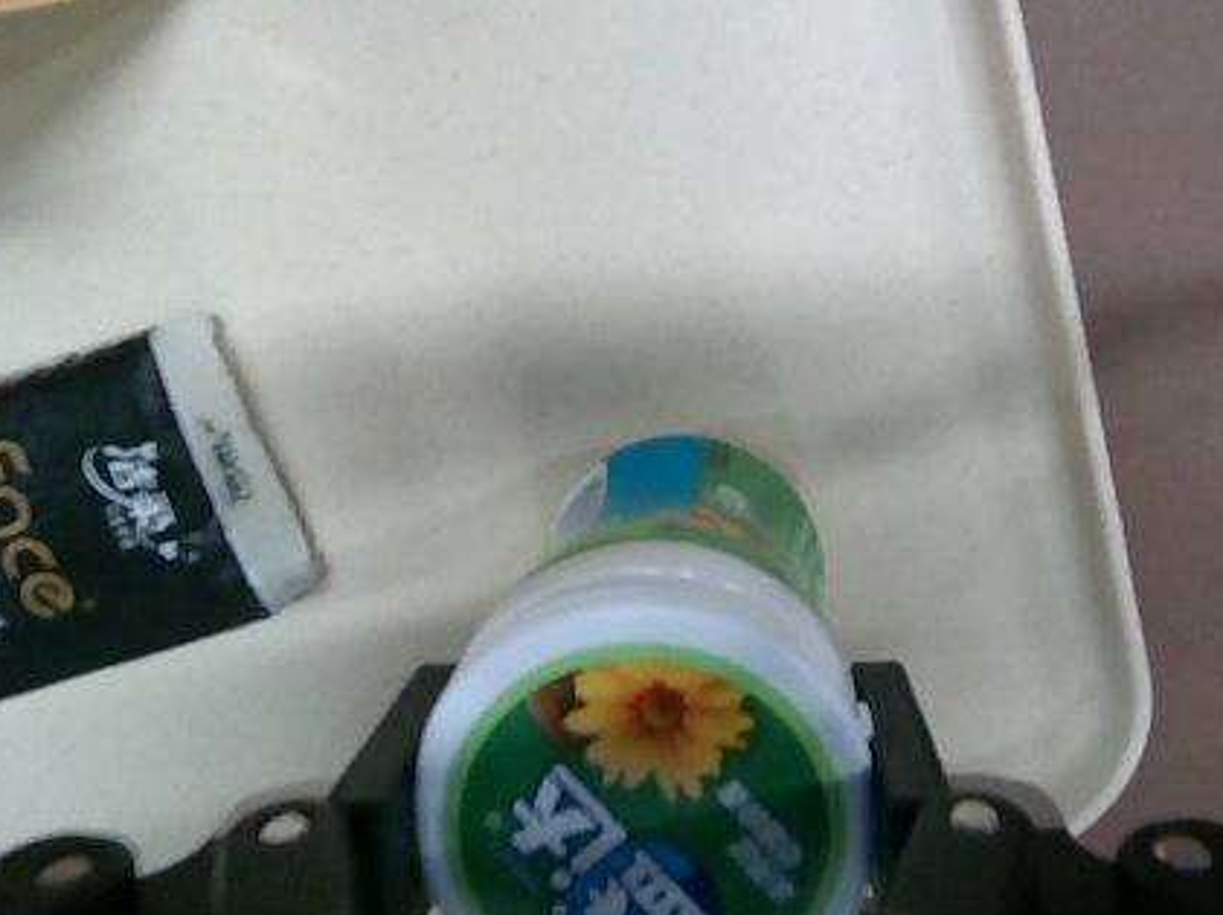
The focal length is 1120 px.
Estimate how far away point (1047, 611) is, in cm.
21.8
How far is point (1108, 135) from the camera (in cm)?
20.3
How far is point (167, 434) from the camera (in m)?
0.186
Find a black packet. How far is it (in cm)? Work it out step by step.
Location: (39, 521)
Opposite edges: (3, 381), (98, 670)
Size in pixels = √((98 - 3)² + (670 - 381)²) = 304 px
Real size ≈ 5.3 cm
Depth = focal length · real size / size in pixels = 1120 · 5.3 / 304 = 19.5 cm
